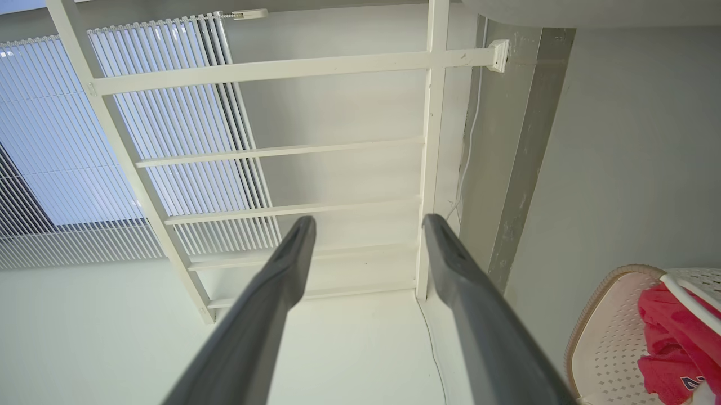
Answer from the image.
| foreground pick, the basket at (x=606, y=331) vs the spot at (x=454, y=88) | the basket at (x=606, y=331) |
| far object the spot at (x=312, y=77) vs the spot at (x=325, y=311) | the spot at (x=325, y=311) |
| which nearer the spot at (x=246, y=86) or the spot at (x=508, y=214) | the spot at (x=508, y=214) |
